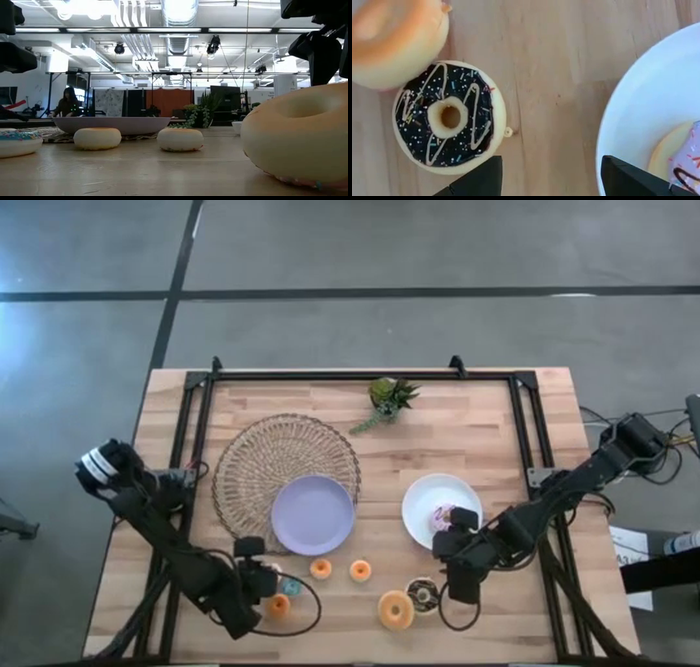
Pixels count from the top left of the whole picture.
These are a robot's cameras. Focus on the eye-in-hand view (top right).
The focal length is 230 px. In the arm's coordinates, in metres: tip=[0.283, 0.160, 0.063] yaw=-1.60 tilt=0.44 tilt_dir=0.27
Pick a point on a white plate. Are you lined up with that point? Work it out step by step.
White plate: at (665, 93)
Where the gripper would land: (561, 157)
Offset right in the picture ≈ 0.078 m
Offset up in the picture ≈ 0.048 m
Picture right, in the arm's axes = (cos(yaw), sin(yaw)) = (cos(-1.60), sin(-1.60)) = (-0.029, -1.000)
Picture up, in the arm's axes = (-sin(yaw), cos(yaw)) = (1.000, -0.029)
Move = offset right × picture right + offset up × picture up = 0.078 × (-0.029, -1.000) + 0.048 × (1.000, -0.029) = (0.046, -0.079) m
New position = tip + move = (0.283, 0.160) + (0.046, -0.079) = (0.329, 0.081) m
Distance to move = √(0.046² + (-0.079)²) = 0.091 m
Lined up (within 0.02 m)? 0.091 ≥ 0.02, so no
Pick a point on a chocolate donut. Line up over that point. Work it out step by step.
Chocolate donut: at (449, 117)
Where the gripper would land: (561, 157)
Offset right in the picture ≈ -0.082 m
Offset up in the picture ≈ 0.031 m
Picture right, in the arm's axes = (cos(yaw), sin(yaw)) = (cos(-1.60), sin(-1.60)) = (-0.029, -1.000)
Picture up, in the arm's axes = (-sin(yaw), cos(yaw)) = (1.000, -0.029)
Move = offset right × picture right + offset up × picture up = -0.082 × (-0.029, -1.000) + 0.031 × (1.000, -0.029) = (0.033, 0.081) m
New position = tip + move = (0.283, 0.160) + (0.033, 0.081) = (0.316, 0.241) m
Distance to move = √(0.033² + 0.081²) = 0.087 m
Lined up to begin with (within 0.02 m)? 0.087 ≥ 0.02, so no
